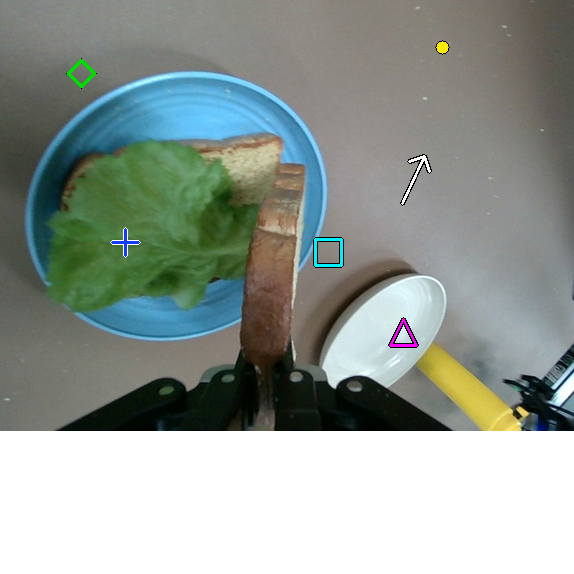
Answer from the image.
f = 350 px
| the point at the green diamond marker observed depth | 192 millimeters |
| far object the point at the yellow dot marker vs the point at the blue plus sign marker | the point at the yellow dot marker |
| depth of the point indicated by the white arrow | 355 millimeters |
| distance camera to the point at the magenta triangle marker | 487 millimeters |
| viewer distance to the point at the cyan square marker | 350 millimeters |
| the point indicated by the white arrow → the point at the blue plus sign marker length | 292 millimeters |
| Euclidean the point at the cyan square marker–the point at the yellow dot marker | 213 millimeters |
